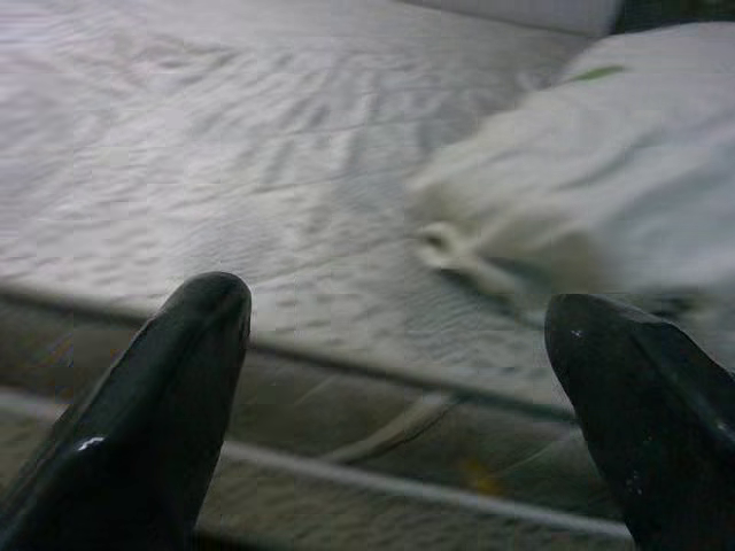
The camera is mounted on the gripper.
Work out whether the spot at (628, 191) or the spot at (399, 525) is the more distant one. Use a full sentence.
=> Of the spot at (628, 191) and the spot at (399, 525), the one farther from the camera is the spot at (399, 525).
Is the spot at (312, 116) less than 0.3 meters from the camera? Write 1 for yes and 0 for no.
=> 0
If I drew a straight line from the spot at (703, 198) to the spot at (454, 114), how long would it be? Give it in meters. Use a full sentence.
=> The estimated distance from the spot at (454, 114) to the spot at (703, 198) is 0.446 meters.
Which has the lower depth value, the spot at (633, 257) or the spot at (28, 119)? Use a full sentence.
=> Looking at the spot at (633, 257) and the spot at (28, 119), what sits nearer the lens is the spot at (633, 257).
Work out how far the spot at (703, 198) is from the camera's viewpoint. Give it in meters. Use a full sentence.
=> Seen from the camera, the spot at (703, 198) lies at a depth of 0.233 meters.
